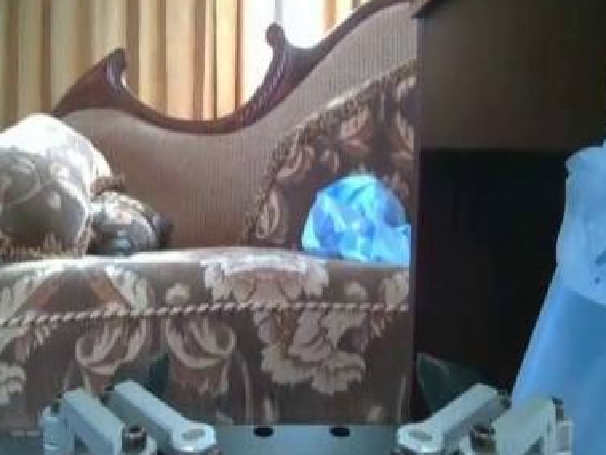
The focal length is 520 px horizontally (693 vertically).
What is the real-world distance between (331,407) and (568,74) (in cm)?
67.8

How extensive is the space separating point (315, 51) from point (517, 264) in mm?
1588

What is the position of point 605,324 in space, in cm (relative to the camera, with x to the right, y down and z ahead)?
(13.7, 3.3, 24.9)

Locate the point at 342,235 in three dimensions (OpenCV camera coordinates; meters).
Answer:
(0.096, 0.014, 1.305)

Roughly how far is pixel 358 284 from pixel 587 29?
69.6cm

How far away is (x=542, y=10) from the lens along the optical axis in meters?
0.375

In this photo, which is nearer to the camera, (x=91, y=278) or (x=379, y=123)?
(x=91, y=278)

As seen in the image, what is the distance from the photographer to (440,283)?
1.900ft

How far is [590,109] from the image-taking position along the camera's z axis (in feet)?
1.065

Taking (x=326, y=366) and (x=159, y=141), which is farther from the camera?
(x=159, y=141)

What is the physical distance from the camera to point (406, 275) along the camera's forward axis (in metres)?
1.043

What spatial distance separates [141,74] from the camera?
2.399 m

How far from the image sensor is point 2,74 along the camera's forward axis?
92.62 inches

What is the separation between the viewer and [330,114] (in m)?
1.630

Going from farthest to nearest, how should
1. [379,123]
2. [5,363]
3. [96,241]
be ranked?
[379,123] → [96,241] → [5,363]

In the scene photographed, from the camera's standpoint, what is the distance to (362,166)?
1.580m

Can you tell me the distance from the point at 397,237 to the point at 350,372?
0.347 m

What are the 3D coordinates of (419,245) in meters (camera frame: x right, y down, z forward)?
(0.138, 0.015, 0.638)

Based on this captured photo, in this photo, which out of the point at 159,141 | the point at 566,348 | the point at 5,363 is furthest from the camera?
the point at 159,141

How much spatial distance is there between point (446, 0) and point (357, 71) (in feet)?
4.395

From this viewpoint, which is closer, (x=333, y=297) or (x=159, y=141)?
(x=333, y=297)

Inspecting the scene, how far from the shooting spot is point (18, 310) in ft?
2.976

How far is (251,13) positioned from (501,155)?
2.089 metres
